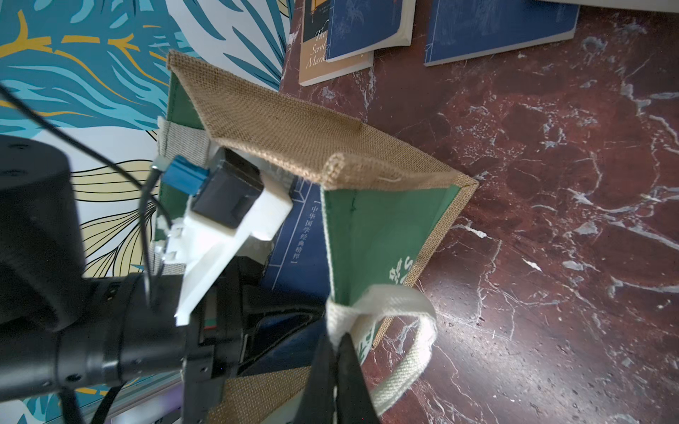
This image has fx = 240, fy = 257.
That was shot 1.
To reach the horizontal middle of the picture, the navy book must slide left.
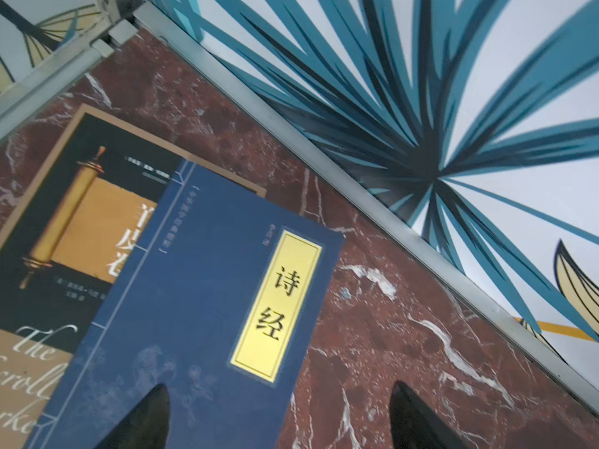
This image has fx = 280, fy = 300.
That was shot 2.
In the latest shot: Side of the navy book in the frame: left.
